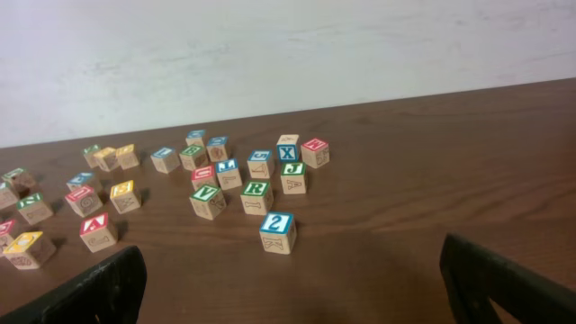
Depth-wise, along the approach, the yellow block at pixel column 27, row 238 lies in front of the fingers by 19.8 centimeters.
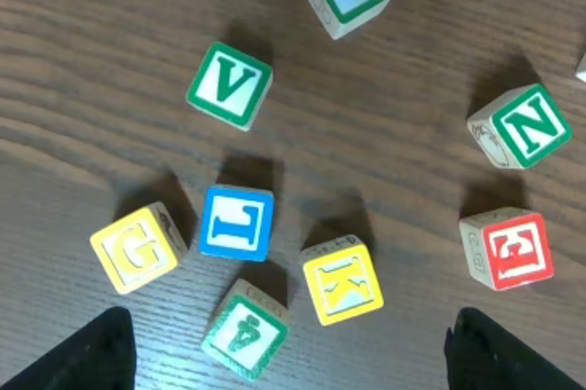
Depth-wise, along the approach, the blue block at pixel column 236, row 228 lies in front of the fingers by 12.3 centimeters.
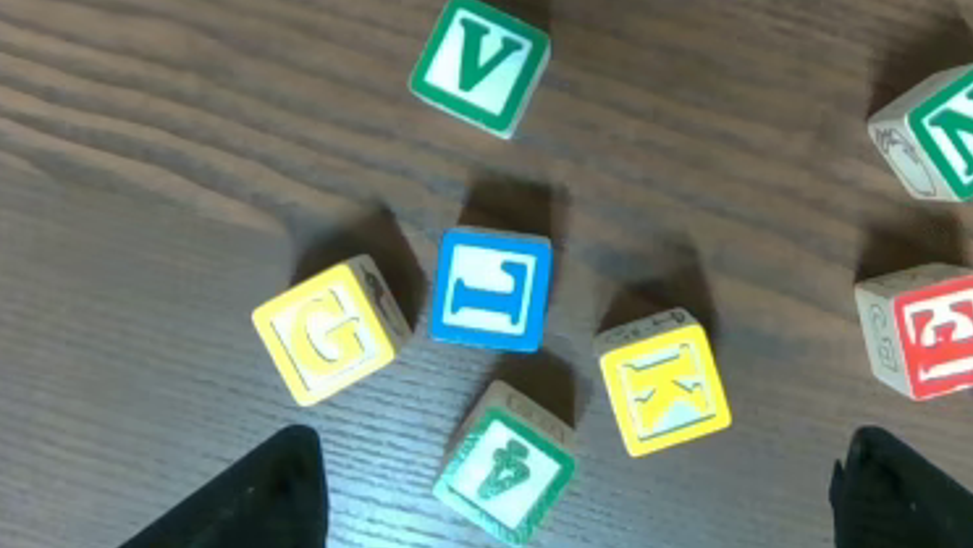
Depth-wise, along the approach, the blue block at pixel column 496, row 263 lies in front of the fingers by 12.7 centimeters.
